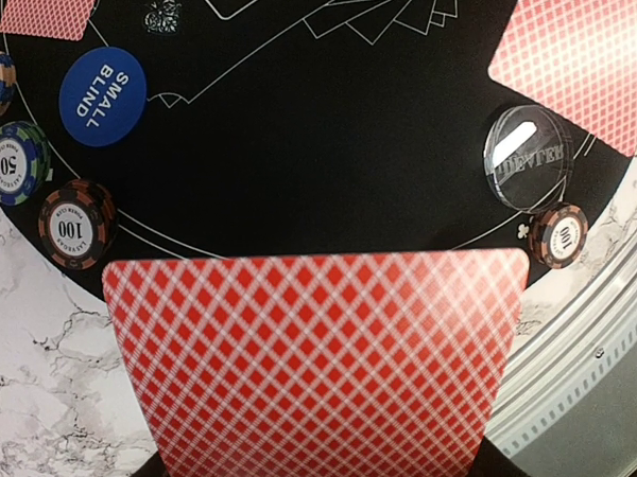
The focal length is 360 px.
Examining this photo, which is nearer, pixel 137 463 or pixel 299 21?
pixel 299 21

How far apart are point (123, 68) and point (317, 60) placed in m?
0.091

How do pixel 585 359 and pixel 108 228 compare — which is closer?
pixel 108 228

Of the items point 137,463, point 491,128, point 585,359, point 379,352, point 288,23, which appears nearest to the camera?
point 379,352

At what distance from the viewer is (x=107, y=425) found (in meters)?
0.201

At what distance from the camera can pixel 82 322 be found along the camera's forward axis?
177 millimetres

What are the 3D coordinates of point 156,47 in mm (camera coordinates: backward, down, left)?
(-139, -89, 75)

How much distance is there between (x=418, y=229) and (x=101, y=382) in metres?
0.216

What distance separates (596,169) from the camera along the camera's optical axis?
0.596ft

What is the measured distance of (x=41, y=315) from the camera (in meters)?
0.172

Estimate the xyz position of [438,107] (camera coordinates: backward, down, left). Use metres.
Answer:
(-0.162, -0.065, -0.059)

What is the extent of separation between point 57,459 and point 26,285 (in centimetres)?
17.3

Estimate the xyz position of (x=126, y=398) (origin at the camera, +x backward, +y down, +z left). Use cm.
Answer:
(-19.5, 10.4, 12.5)

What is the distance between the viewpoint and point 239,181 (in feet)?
0.534

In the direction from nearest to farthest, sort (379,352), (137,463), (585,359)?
1. (379,352)
2. (137,463)
3. (585,359)

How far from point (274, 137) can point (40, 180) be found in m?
0.122

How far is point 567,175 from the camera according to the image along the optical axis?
0.173 meters

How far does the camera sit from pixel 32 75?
0.131 meters

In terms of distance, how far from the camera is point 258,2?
13.9 cm

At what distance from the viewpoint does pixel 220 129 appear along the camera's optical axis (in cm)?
15.5

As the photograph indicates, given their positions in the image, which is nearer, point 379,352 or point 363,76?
point 379,352

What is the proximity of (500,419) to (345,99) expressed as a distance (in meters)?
0.267

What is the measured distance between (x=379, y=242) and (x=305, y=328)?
5.35 inches
